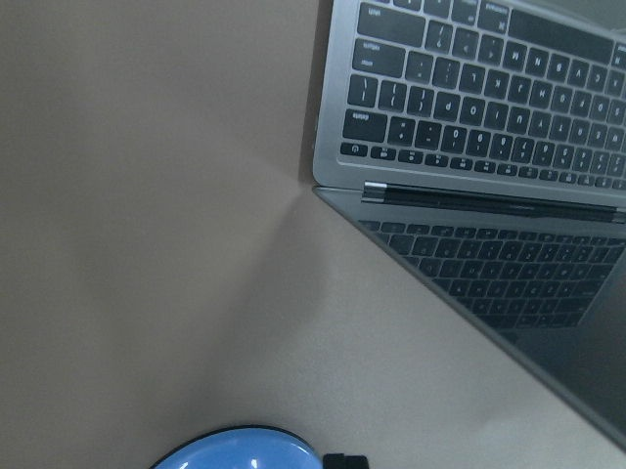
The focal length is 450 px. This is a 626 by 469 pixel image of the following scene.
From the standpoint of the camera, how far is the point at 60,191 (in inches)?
8.50

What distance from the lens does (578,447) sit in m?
0.42

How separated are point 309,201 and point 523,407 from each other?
0.26 m

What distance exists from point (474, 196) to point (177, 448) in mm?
240

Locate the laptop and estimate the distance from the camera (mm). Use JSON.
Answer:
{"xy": [470, 108], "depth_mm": 278}

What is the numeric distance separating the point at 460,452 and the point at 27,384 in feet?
1.01

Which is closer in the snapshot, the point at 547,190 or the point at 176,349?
the point at 176,349

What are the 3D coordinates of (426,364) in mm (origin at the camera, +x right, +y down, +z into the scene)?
(81, 91, 325)

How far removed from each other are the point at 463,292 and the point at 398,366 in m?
0.18

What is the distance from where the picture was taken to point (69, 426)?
0.797 feet

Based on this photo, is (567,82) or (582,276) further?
(567,82)

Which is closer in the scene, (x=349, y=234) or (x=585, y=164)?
(x=349, y=234)

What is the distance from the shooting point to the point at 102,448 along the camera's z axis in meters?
0.25

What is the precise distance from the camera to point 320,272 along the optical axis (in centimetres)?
27.6

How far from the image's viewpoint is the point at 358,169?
0.26 meters

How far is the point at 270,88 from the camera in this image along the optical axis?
240mm

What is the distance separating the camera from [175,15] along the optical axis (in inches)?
8.52

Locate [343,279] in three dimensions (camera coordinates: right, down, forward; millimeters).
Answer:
(19, 27, 284)
